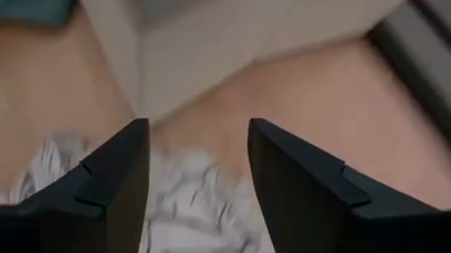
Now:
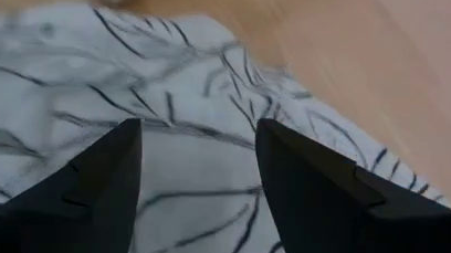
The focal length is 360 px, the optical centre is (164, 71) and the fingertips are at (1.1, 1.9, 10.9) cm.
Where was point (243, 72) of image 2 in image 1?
[213, 189]
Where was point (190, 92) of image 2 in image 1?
[185, 200]
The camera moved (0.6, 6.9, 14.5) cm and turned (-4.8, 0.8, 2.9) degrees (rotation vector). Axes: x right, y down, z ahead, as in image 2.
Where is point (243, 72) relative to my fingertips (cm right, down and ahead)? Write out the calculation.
Same point in image 1: (213, 189)
Lens distortion: small
Corrected for the turn = (213, 189) rotated by (4.8, -0.8, -2.9) degrees = (212, 154)
Parallax in y = 154 - 72 = 82 px
Pixels from centre = 154 - 71 = 83 px
Depth = (focal length * move down - pixels from centre * move ahead) / parallax = (360 * 6.9 - 83 * 14.5) / 82 = (2484 - 1203.5) / 82 = 1280.5 / 82 = 15.6 cm
Right of the camera = (x - centre x) * depth / focal length = (243 - 164) * 15.6 / 360 = 3.4 cm
Down from the camera = (y - centre y) * depth / focal length = (72 - 71) * 15.6 / 360 = 0.0 cm
From the fingertips = (right, down, depth) - fingertips = (3.4, 0.0, 15.6) - (1.1, 1.9, 10.9) = (2.3, -1.9, 4.7) cm
Between the fingers? no
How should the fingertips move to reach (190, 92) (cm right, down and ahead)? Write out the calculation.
Same point in image 1: (185, 200)
Lens distortion: small
Corrected for the turn = (185, 200) rotated by (4.8, -0.8, -2.9) degrees = (185, 166)
Parallax in y = 166 - 92 = 74 px
Pixels from centre = 166 - 71 = 95 px
Depth = (focal length * move down - pixels from centre * move ahead) / parallax = (360 * 6.9 - 95 * 14.5) / 74 = (2484 - 1377.5) / 74 = 1106.5 / 74 = 15.0 cm
Right of the camera = (x - centre x) * depth / focal length = (190 - 164) * 15.0 / 360 = 1.1 cm
Down from the camera = (y - centre y) * depth / focal length = (92 - 71) * 15.0 / 360 = 0.9 cm
From the fingertips = (right, down, depth) - fingertips = (1.1, 0.9, 15.0) - (1.1, 1.9, 10.9) = (0.0, -1.0, 4.1) cm
Between the fingers? no
